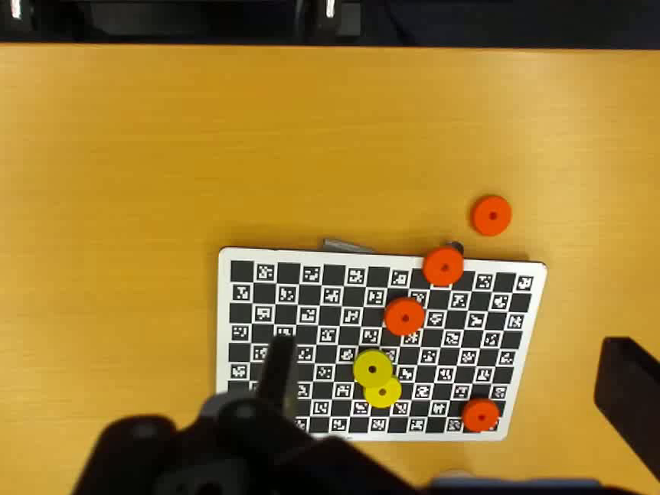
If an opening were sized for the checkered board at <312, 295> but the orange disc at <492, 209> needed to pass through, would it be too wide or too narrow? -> too wide
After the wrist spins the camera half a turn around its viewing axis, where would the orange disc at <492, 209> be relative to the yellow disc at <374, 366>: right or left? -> left
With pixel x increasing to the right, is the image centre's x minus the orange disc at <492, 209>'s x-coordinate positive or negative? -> negative
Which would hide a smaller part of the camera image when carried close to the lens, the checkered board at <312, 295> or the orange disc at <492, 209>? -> the orange disc
